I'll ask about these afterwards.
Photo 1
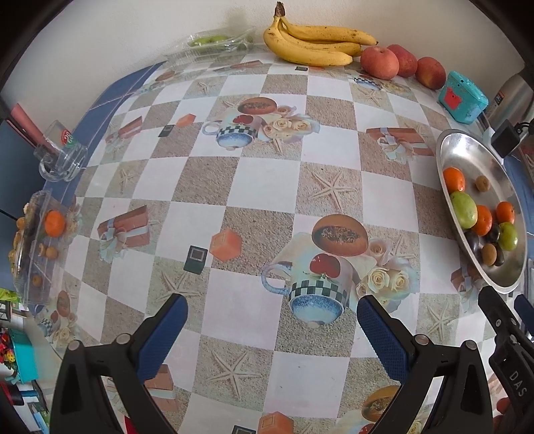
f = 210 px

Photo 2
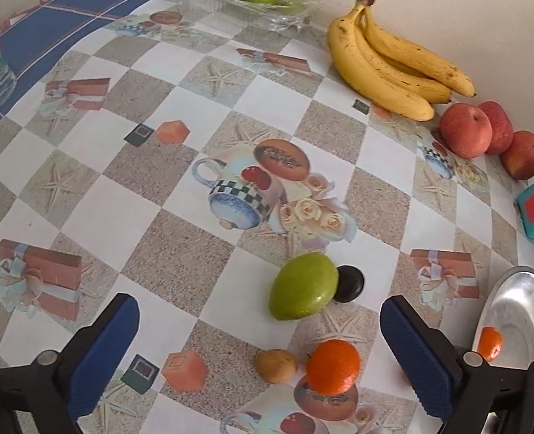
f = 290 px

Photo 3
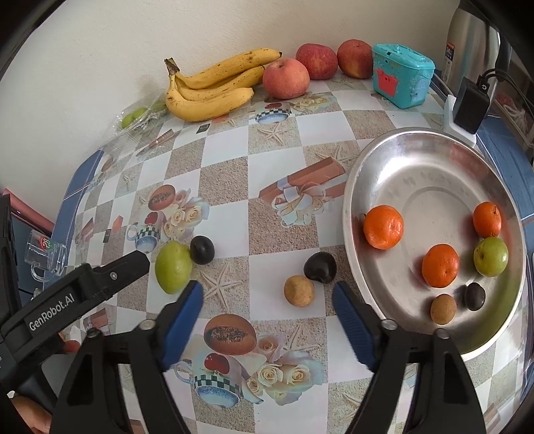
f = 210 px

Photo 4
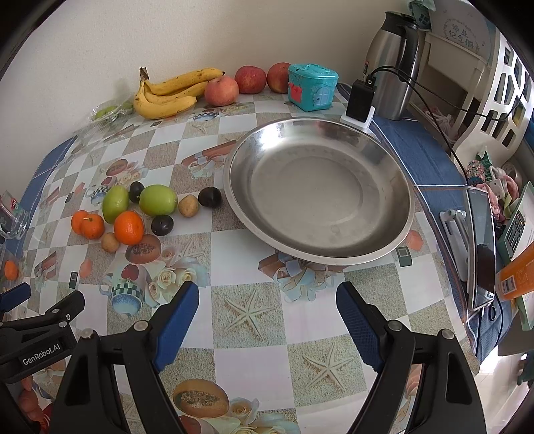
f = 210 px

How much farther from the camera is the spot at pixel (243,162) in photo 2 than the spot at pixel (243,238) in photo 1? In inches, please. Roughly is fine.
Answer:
3 inches
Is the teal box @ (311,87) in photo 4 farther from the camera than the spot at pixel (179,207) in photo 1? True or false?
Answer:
true
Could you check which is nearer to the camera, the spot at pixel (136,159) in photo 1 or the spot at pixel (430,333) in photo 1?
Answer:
the spot at pixel (430,333) in photo 1
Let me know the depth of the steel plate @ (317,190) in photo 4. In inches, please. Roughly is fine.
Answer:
10 inches
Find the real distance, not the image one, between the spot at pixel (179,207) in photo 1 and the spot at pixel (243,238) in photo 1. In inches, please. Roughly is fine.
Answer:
3 inches
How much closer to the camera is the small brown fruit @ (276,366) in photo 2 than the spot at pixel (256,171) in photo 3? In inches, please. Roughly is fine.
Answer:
2 inches
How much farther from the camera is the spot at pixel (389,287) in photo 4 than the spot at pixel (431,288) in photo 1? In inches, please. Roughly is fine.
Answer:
1 inch
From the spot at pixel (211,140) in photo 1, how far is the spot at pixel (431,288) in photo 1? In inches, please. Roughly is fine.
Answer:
12 inches
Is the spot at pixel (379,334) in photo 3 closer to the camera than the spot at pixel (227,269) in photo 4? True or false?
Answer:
true
